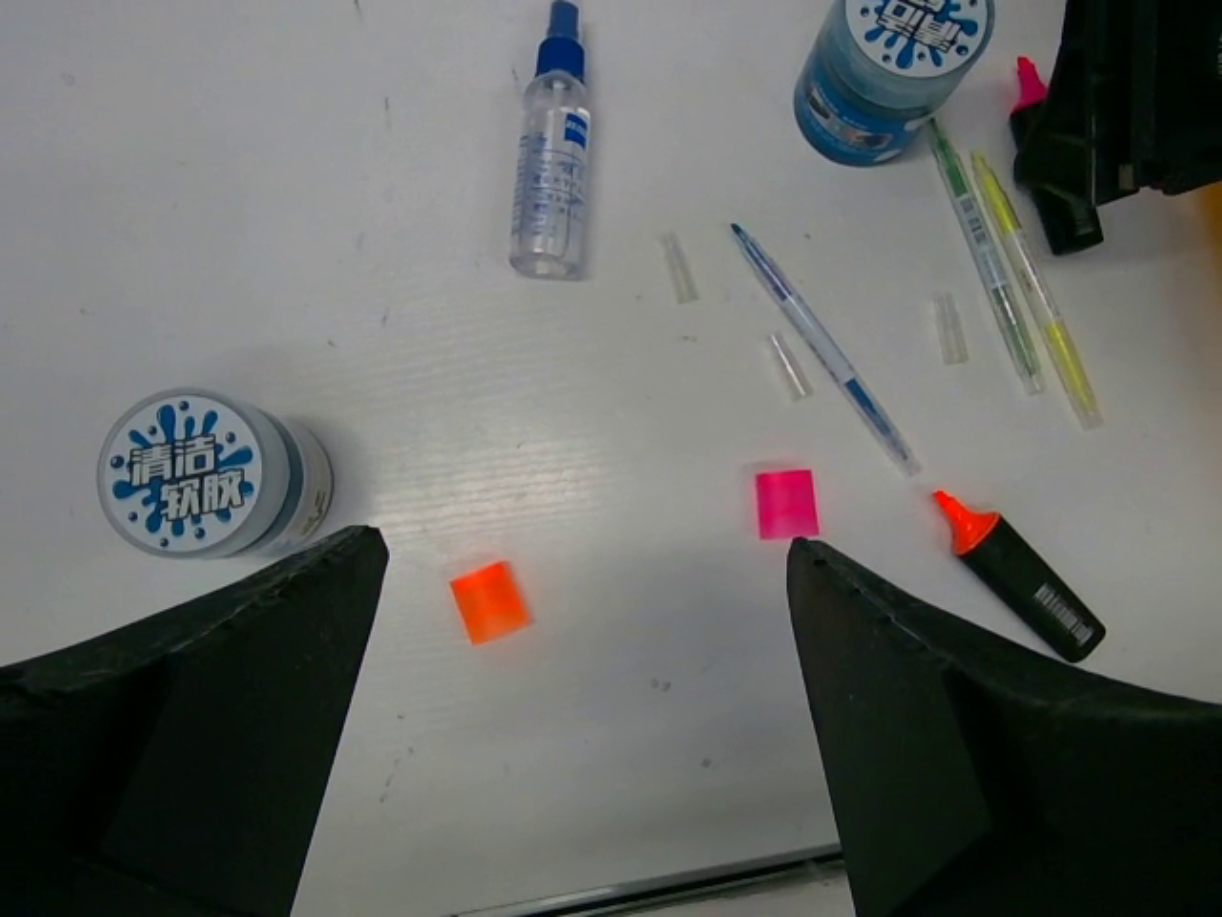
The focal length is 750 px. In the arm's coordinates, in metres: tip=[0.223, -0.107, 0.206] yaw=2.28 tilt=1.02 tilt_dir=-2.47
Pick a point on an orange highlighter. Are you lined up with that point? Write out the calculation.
Orange highlighter: at (995, 553)
Where the gripper would land, going straight down: (575, 558)
Offset right in the picture ≈ 0.188 m
Offset up in the picture ≈ 0.003 m
Picture right, in the arm's axes = (cos(yaw), sin(yaw)) = (cos(2.28), sin(2.28)) = (-0.651, 0.759)
Picture up, in the arm's axes = (-sin(yaw), cos(yaw)) = (-0.759, -0.651)
Move = offset right × picture right + offset up × picture up = 0.188 × (-0.651, 0.759) + 0.003 × (-0.759, -0.651) = (-0.125, 0.141) m
New position = tip + move = (0.223, -0.107) + (-0.125, 0.141) = (0.098, 0.034) m
Length of the move = √((-0.125)² + 0.141²) = 0.188 m
Lined up (within 0.02 m)? 0.188 ≥ 0.02, so no
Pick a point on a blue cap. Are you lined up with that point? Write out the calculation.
Blue cap: at (562, 52)
Where the gripper would land, going straight down: (575, 558)
Offset right in the picture ≈ -0.009 m
Offset up in the picture ≈ 0.230 m
Picture right, in the arm's axes = (cos(yaw), sin(yaw)) = (cos(2.28), sin(2.28)) = (-0.651, 0.759)
Picture up, in the arm's axes = (-sin(yaw), cos(yaw)) = (-0.759, -0.651)
Move = offset right × picture right + offset up × picture up = -0.009 × (-0.651, 0.759) + 0.230 × (-0.759, -0.651) = (-0.169, -0.157) m
New position = tip + move = (0.223, -0.107) + (-0.169, -0.157) = (0.054, -0.264) m
Length of the move = √((-0.169)² + (-0.157)²) = 0.231 m
Lined up (within 0.02 m)? 0.231 ≥ 0.02, so no
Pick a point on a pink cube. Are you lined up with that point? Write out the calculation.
Pink cube: at (787, 511)
Where the gripper would land, going straight down: (575, 558)
Offset right in the picture ≈ 0.097 m
Offset up in the picture ≈ 0.022 m
Picture right, in the arm's axes = (cos(yaw), sin(yaw)) = (cos(2.28), sin(2.28)) = (-0.651, 0.759)
Picture up, in the arm's axes = (-sin(yaw), cos(yaw)) = (-0.759, -0.651)
Move = offset right × picture right + offset up × picture up = 0.097 × (-0.651, 0.759) + 0.022 × (-0.759, -0.651) = (-0.080, 0.059) m
New position = tip + move = (0.223, -0.107) + (-0.080, 0.059) = (0.143, -0.048) m
Length of the move = √((-0.080)² + 0.059²) = 0.099 m
Lined up (within 0.02 m)? 0.099 ≥ 0.02, so no
